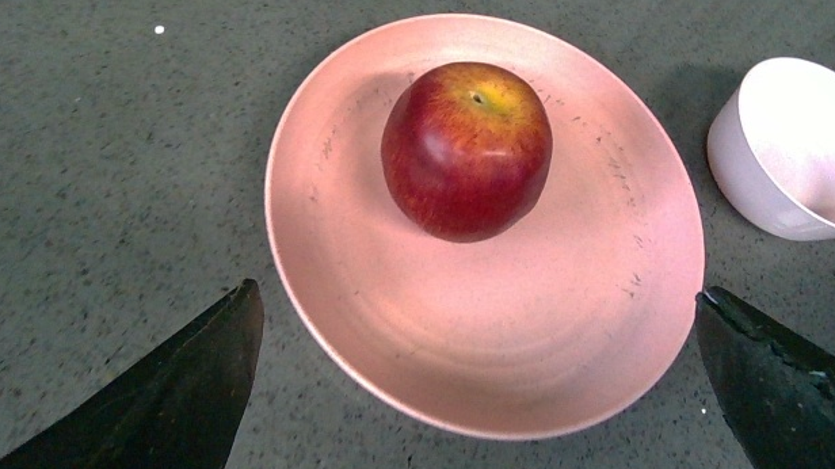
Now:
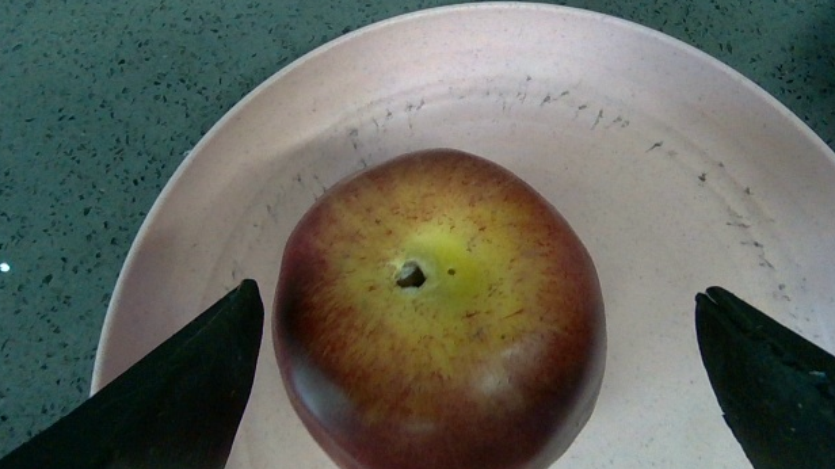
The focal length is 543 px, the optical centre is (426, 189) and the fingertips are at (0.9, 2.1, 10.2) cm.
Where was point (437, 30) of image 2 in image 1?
[470, 27]
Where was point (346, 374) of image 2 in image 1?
[450, 125]
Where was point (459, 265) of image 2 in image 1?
[498, 98]
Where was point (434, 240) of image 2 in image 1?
[487, 89]
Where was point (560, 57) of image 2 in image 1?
[532, 59]
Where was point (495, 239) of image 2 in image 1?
[514, 93]
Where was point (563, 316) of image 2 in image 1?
[540, 125]
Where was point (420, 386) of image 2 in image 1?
[482, 134]
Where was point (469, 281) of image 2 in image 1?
[503, 104]
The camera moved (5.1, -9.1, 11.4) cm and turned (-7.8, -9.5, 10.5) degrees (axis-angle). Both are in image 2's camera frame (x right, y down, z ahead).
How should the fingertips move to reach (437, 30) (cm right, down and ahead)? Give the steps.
In image 1: (470, 27)
Lens distortion: small
Without the rotation = (470, 27) rotated by (7.8, 9.5, -10.5) degrees = (527, -77)
Shift in y = -77 − 30 = -107 px
Pixels from centre = -77 − 189 = -266 px
Depth = (focal length × move down − pixels from centre × move ahead) / shift = (543 × (-9.1) − (-266) × 11.4) / (-107) = (-4941.3 − (-3032.4)) / (-107) = -1908.9 / (-107) = 17.8 cm
Right of the camera = (x − centre x) × depth / focal length = (437 − 426) × 17.8 / 543 = 0.4 cm
Down from the camera = (y − centre y) × depth / focal length = (30 − 189) × 17.8 / 543 = -5.2 cm
From the fingertips = (right, down, depth) − fingertips = (0.4, -5.2, 17.8) − (0.9, 2.1, 10.2) = (-0.5, -7.3, 7.6) cm
Between the fingers? no
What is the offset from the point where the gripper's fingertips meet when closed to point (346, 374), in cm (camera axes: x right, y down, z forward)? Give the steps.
In image 1: (450, 125)
Lens distortion: small
Without the rotation = (450, 125) rotated by (7.8, 9.5, -10.5) degrees = (523, 35)
Shift in y = 35 − 374 = -339 px
Pixels from centre = 35 − 189 = -154 px
Depth = (focal length × move down − pixels from centre × move ahead) / shift = (543 × (-9.1) − (-154) × 11.4) / (-339) = (-4941.3 − (-1755.6)) / (-339) = -3185.7 / (-339) = 9.4 cm
Right of the camera = (x − centre x) × depth / focal length = (346 − 426) × 9.4 / 543 = -1.4 cm
Down from the camera = (y − centre y) × depth / focal length = (374 − 189) × 9.4 / 543 = 3.2 cm
From the fingertips = (right, down, depth) − fingertips = (-1.4, 3.2, 9.4) − (0.9, 2.1, 10.2) = (-2.3, 1.1, -0.8) cm
Between the fingers? maybe
